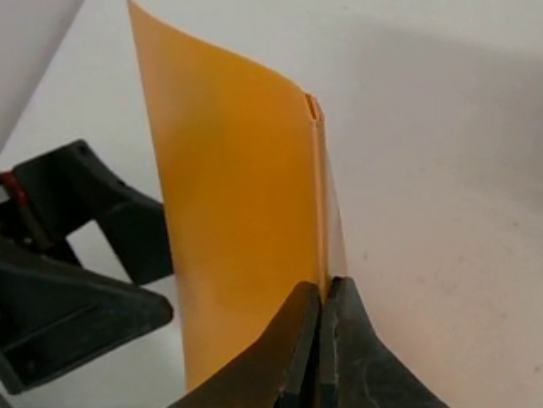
Can you tell me which is farther away, point (357,23) or the folder seen at (229,204)? Answer: point (357,23)
How far apart, point to point, are the folder seen at (229,204) and point (468,4), in mm? Digits only. Answer: 316
Could you work out the distance between point (328,93) and point (357,23), in mm? Digits only. Answer: 60
Check which of point (275,137) and point (410,113) is farther from the camera. Answer: point (410,113)
How far from point (19,378) is point (275,137), in mm? Digits only. Answer: 220
Which sits closer to the camera, point (19,378) or point (468,4), in this frame? Answer: point (19,378)
Pick the farther one: point (328,93) or point (315,111). Answer: point (328,93)
What is the Euclidean distance between point (315,111) and point (410,113), in mm? Digits only. Answer: 308
